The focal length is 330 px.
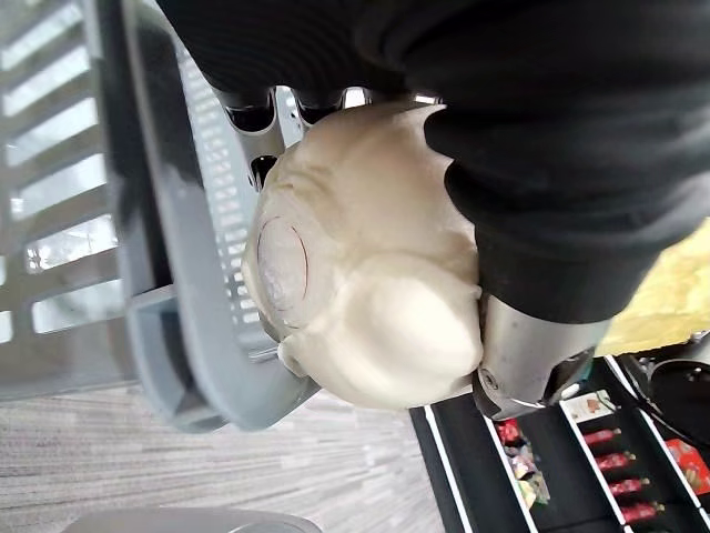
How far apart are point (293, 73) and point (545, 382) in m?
0.10

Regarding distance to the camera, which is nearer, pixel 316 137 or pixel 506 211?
pixel 506 211

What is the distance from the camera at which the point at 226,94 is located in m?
0.11

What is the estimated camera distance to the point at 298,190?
0.10 m

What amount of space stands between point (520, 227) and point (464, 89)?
0.085 ft

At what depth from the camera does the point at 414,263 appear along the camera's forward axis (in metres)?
0.09

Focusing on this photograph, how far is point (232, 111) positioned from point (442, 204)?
0.09 meters

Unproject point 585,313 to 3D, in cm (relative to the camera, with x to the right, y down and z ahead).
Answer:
(4.7, 0.8, 7.2)

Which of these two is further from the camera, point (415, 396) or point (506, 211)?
point (415, 396)

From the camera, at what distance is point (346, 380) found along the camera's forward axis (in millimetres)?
98

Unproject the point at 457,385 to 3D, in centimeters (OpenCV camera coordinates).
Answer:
(2.7, 3.1, 9.7)

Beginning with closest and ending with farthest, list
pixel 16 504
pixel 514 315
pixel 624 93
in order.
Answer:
pixel 624 93, pixel 514 315, pixel 16 504

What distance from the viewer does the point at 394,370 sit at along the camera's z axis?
93 millimetres

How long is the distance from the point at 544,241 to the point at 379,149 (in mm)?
51

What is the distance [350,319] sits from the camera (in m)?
0.09

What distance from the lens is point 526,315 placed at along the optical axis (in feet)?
0.25

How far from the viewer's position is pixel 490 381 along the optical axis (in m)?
0.10

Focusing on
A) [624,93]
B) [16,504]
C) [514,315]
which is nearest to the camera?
[624,93]

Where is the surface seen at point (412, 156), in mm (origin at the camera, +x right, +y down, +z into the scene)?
(13, -33, 90)

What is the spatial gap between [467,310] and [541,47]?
0.06 meters

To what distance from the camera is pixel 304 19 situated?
6.8 cm

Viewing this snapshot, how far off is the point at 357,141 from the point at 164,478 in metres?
0.92

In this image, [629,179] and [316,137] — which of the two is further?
[316,137]
